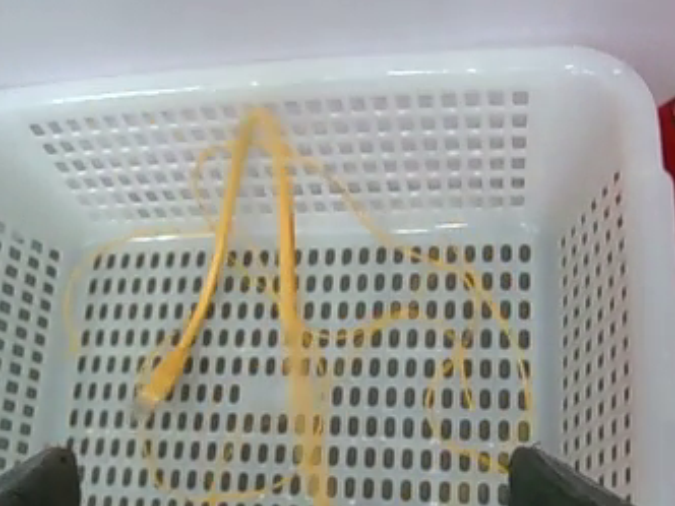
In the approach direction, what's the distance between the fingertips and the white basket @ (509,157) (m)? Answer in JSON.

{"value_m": 0.242}

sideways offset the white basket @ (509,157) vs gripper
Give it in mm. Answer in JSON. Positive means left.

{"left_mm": -100}

